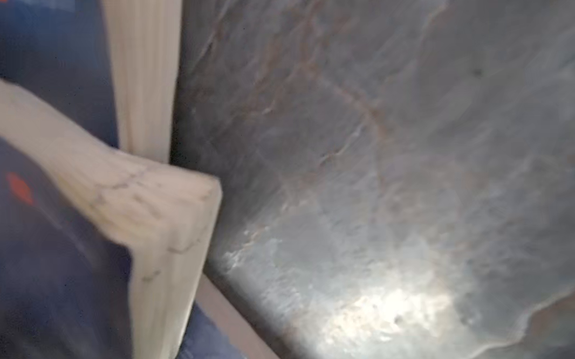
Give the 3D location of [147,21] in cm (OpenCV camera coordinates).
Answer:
(-3.1, -3.2, 8.5)

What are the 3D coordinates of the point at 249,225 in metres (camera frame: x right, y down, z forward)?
(-0.011, 0.013, 0.106)

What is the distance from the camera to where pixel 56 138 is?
0.086 m

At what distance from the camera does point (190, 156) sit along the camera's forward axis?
10.9cm

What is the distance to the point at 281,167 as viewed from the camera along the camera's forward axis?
0.095m

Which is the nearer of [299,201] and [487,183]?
[487,183]

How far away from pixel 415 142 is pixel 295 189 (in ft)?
0.103

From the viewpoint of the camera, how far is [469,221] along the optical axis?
76mm

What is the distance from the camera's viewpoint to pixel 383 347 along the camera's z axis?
0.315 ft

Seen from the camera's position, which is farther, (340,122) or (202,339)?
(202,339)

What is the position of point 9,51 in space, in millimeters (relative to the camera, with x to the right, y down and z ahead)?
(-68, -29, 93)

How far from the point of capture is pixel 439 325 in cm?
8.6

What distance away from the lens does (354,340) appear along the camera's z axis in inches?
3.95

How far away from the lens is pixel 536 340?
7.7cm

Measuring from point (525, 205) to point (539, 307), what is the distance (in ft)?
0.072

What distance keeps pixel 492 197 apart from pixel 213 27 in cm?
7.2

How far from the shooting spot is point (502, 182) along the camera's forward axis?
7.1 cm

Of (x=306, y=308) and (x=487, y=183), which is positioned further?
(x=306, y=308)

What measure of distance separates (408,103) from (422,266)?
0.115 feet

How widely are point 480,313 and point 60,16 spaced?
112mm

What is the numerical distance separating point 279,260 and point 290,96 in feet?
0.143
